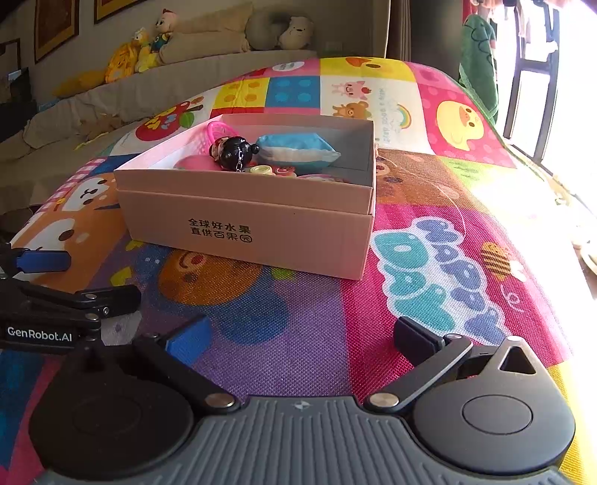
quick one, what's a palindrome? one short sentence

It's a word or phrase that reads the same forwards and backwards.

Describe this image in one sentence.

A robot gripper faces an open pink box of small items on a colorful cartoon-patterned cover, with a sofa holding plush toys and cushions in the background.

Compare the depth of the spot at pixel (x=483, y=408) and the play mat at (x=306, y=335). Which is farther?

play mat at (x=306, y=335)

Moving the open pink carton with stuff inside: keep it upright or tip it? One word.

Upright

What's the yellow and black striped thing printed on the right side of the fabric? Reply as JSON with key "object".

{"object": "cartoon bee"}

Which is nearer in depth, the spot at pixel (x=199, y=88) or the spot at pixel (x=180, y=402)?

spot at pixel (x=180, y=402)

